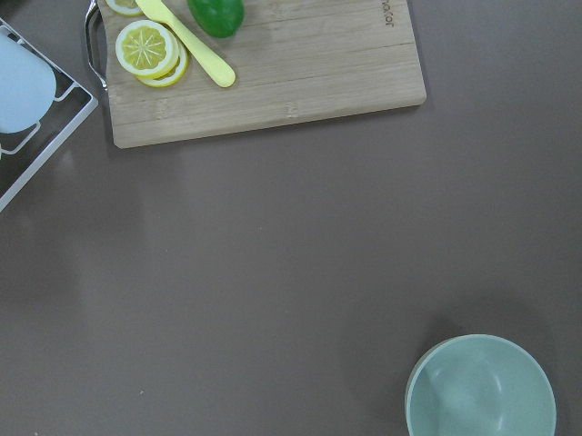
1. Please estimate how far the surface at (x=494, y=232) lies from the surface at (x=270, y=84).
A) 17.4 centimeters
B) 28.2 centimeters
B)
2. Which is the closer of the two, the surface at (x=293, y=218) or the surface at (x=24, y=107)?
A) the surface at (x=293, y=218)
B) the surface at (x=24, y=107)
B)
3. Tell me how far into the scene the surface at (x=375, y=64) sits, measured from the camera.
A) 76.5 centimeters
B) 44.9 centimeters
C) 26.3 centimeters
B)
